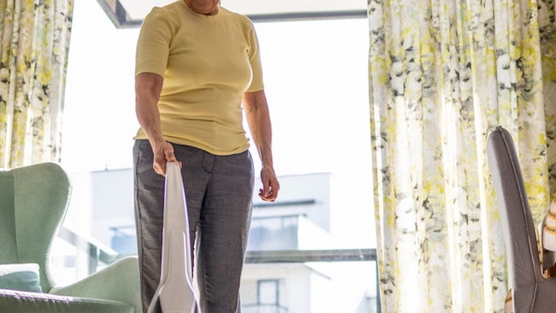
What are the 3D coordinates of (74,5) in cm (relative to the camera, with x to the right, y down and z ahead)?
(-92, -68, 428)

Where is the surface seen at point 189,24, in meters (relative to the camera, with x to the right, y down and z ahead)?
(-0.22, -0.33, 2.33)

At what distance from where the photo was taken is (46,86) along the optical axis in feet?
12.8

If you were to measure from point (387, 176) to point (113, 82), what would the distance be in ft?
4.66

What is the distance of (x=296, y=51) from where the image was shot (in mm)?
4341

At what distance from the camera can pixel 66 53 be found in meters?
3.94

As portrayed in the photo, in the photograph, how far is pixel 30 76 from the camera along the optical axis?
3.90 m

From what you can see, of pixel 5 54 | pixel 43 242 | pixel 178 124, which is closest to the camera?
pixel 178 124

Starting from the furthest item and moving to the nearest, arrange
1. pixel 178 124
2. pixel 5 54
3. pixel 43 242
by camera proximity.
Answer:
1. pixel 5 54
2. pixel 43 242
3. pixel 178 124

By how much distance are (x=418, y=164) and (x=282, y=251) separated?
0.78 metres

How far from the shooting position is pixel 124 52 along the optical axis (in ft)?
14.4

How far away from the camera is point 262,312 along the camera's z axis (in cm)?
408

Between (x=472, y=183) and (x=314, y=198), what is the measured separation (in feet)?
2.72

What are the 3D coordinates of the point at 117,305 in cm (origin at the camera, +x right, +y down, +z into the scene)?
(-49, 45, 286)

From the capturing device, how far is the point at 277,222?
4.16m

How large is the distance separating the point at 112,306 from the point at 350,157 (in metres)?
1.66

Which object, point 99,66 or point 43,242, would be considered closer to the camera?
point 43,242

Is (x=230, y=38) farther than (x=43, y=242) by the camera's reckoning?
No

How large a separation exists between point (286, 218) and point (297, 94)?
575 millimetres

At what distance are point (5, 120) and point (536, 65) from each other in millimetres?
2145

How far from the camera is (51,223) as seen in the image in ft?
10.8

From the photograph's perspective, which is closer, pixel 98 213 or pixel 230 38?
pixel 230 38

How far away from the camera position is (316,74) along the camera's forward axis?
4297mm
